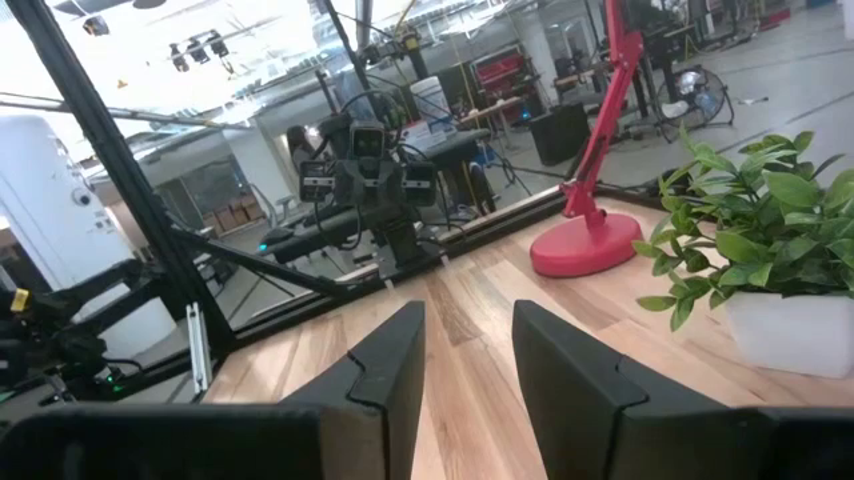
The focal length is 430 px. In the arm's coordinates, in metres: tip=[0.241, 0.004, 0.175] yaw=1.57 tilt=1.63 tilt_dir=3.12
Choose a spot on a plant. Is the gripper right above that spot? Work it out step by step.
Plant: at (781, 218)
Going straight down, the gripper lands: below the image
Gap right in the image ≈ 0.177 m
Gap up in the image ≈ 0.138 m
Image right, in the arm's axes = (cos(yaw), sin(yaw)) = (cos(1.57), sin(1.57)) = (0.001, 1.000)
Image up, in the arm's axes = (-sin(yaw), cos(yaw)) = (-1.000, 0.001)
Move = gap right · image right + gap up · image up = 0.177 · (0.001, 1.000) + 0.138 · (-1.000, 0.001) = (-0.138, 0.177) m
Goal = tip + move = (0.241, 0.004) + (-0.138, 0.177) = (0.103, 0.181) m
Length of the move = √((-0.138)² + 0.177²) = 0.224 m
Lined up (within 0.02 m)? 0.224 ≥ 0.02, so no
